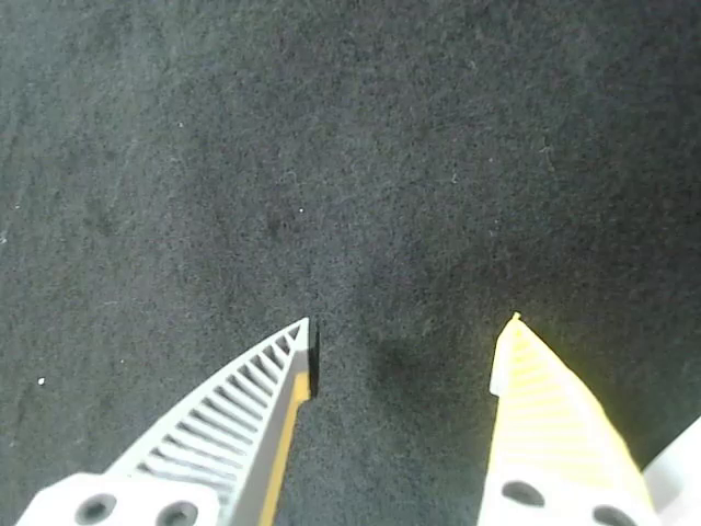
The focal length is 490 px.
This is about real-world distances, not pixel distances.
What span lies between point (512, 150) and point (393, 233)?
0.120ft

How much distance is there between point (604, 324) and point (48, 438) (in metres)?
0.171

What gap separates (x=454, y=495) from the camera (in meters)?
0.122

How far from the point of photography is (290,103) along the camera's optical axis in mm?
146

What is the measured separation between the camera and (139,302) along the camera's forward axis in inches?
6.16

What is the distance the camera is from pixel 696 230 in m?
0.112

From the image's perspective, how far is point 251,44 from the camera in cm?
15.2

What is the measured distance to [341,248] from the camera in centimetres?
13.8

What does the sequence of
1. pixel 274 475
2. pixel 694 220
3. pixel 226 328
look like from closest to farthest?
pixel 274 475
pixel 694 220
pixel 226 328

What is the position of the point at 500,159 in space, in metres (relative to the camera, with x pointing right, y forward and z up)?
(0.039, 0.127, 0.027)

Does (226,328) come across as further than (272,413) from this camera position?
Yes

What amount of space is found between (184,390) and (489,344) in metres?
0.090

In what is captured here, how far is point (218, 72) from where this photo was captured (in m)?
0.155

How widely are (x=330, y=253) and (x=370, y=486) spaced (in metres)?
0.062

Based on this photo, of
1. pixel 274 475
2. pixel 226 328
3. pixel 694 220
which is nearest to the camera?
pixel 274 475

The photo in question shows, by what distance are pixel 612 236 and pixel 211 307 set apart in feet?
0.360

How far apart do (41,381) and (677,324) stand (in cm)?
18.7

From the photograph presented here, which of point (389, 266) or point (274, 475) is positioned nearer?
point (274, 475)

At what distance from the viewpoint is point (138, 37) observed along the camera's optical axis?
16.6 cm

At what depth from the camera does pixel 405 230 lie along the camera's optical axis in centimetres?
13.3

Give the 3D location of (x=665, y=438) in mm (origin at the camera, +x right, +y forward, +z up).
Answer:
(70, 110, -39)

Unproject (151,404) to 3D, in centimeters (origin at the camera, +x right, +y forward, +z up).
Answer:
(-6.0, 15.2, -4.3)

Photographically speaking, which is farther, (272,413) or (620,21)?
(620,21)
